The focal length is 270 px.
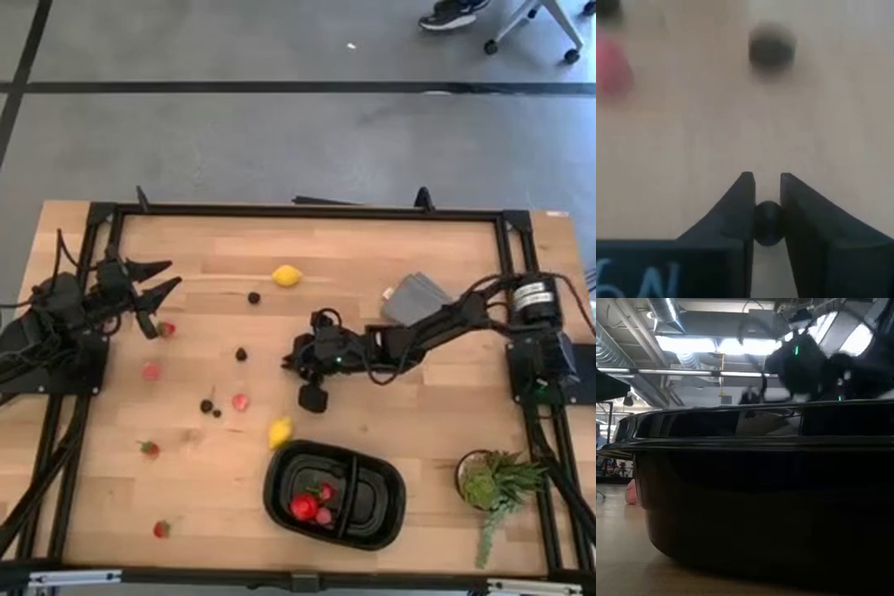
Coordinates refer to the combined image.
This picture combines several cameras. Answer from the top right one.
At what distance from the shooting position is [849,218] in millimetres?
70

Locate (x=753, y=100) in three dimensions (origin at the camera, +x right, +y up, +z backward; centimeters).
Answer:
(0.4, 2.8, -15.5)

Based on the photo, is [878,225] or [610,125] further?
[610,125]

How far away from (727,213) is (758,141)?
73mm

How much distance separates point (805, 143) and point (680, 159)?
0.210ft

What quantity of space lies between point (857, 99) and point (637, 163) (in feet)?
0.411

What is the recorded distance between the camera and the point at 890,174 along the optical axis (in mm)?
130

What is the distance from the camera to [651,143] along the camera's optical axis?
13.8cm

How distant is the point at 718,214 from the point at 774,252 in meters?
0.051

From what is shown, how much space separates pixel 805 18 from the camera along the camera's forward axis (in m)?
0.200

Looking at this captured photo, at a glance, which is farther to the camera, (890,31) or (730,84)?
(890,31)

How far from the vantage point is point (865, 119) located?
0.487 feet

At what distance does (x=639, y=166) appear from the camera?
0.131 meters

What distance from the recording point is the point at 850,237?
0.199ft

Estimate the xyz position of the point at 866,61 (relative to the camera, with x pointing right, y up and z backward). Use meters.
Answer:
(0.078, 0.056, -0.174)

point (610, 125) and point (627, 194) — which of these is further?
point (610, 125)

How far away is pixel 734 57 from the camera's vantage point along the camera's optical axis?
17.5 centimetres
